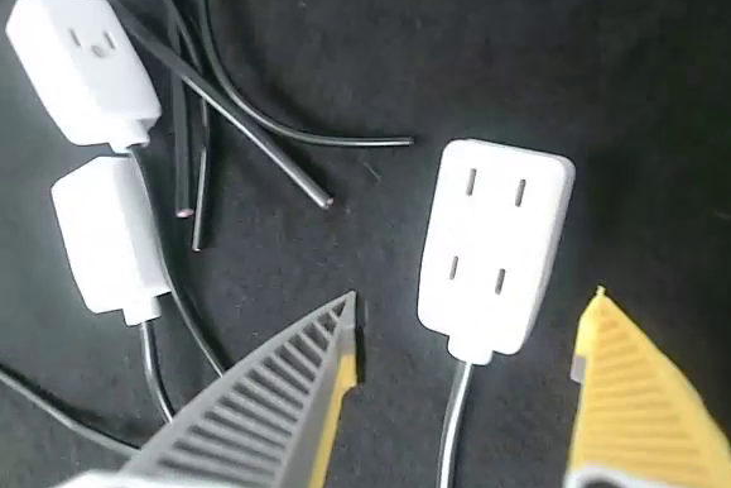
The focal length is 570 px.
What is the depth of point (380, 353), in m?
0.169
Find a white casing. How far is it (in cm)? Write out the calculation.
Pixel: (99, 201)
Endpoints: (91, 161), (131, 324)
Size in pixels = √((131 − 91)² + (324 − 161)²) = 168 px
True size ≈ 5.5 cm
Distance from the camera = focal length × true size ÷ size in pixels = 570 × 5.5 ÷ 168 = 18.7 cm
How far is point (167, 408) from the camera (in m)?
0.196
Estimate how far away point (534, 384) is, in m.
0.154
